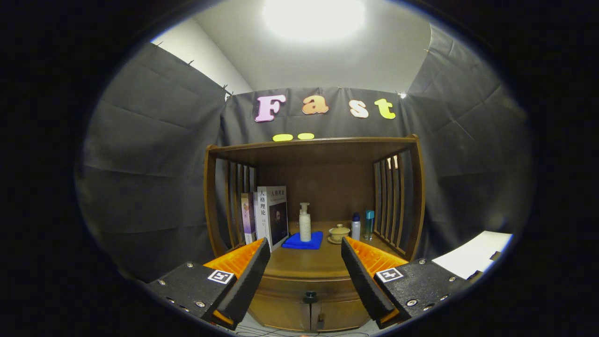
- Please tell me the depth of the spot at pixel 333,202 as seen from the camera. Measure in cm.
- Approximately 64.1 centimeters
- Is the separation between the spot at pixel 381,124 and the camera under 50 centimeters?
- No
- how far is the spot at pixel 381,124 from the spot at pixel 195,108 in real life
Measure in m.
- Approximately 1.555 meters
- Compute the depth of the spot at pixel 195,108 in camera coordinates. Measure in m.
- Approximately 0.857 meters
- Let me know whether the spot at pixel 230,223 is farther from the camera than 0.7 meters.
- No
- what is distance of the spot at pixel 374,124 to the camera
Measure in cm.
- Approximately 117.6 centimeters
